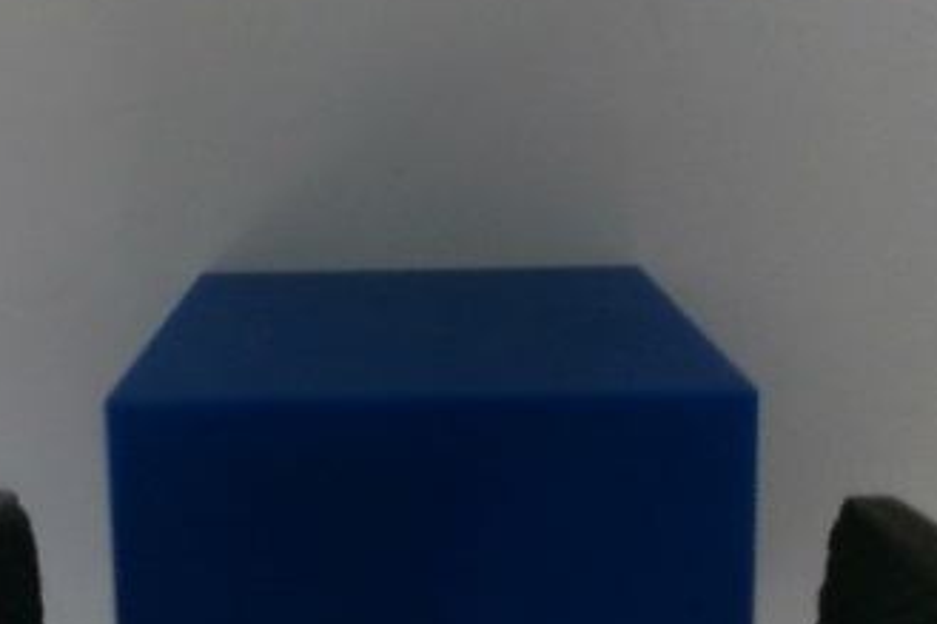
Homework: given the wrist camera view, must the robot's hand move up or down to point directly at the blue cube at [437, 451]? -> up
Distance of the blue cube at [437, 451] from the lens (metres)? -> 0.110
